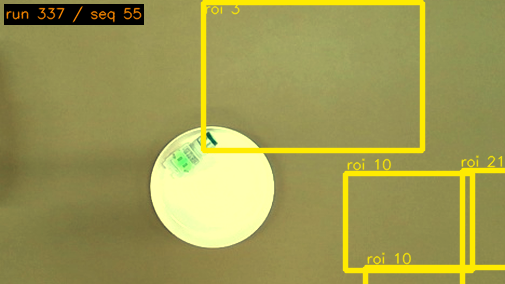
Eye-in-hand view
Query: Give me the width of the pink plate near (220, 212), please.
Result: About 186 mm across.
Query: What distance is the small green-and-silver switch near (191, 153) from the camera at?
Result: Approximately 606 mm.
